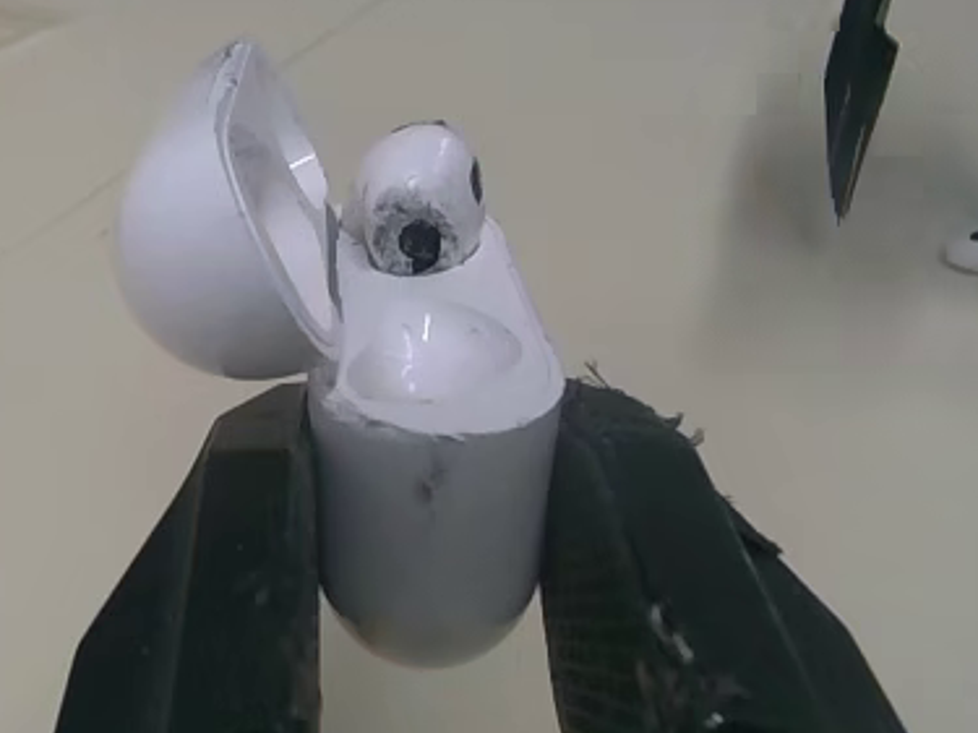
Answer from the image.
How far should the jaws open to grab the white earbud at column 418, row 194? Answer: 1.1 cm
Between the white earbud at column 418, row 194 and the lid at column 225, row 220, how far is it? Answer: 1.7 cm
How far into the scene is the white earbud at column 418, row 194, counting from the camera? Answer: 8.4 cm
